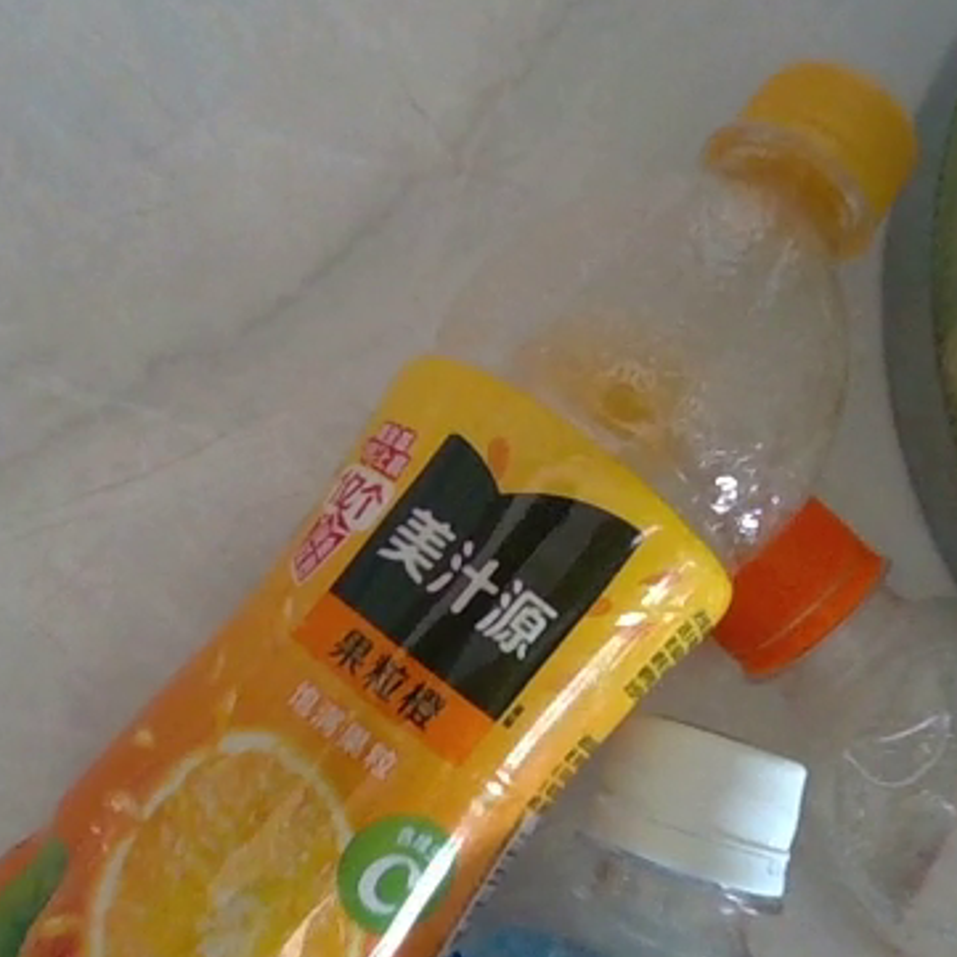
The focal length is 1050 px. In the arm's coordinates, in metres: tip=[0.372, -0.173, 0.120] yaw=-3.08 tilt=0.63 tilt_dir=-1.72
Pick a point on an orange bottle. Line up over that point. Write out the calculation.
Orange bottle: at (401, 746)
Where the gripper would land: (396, 808)
Offset right in the image ≈ 0.000 m
Offset up in the image ≈ 0.008 m
Image right, in the arm's axes = (cos(yaw), sin(yaw)) = (cos(-3.08), sin(-3.08)) = (-0.998, -0.062)
Image up, in the arm's axes = (-sin(yaw), cos(yaw)) = (0.062, -0.998)
Move = offset right × image right + offset up × image up = 0.000 × (-0.998, -0.062) + 0.008 × (0.062, -0.998) = (0.000, -0.008) m
New position = tip + move = (0.372, -0.173) + (0.000, -0.008) = (0.372, -0.181) m
Length of the move = √(0.000² + (-0.008)²) = 0.008 m
Lined up before moving (within 0.02 m)? 0.008 < 0.02, so yes
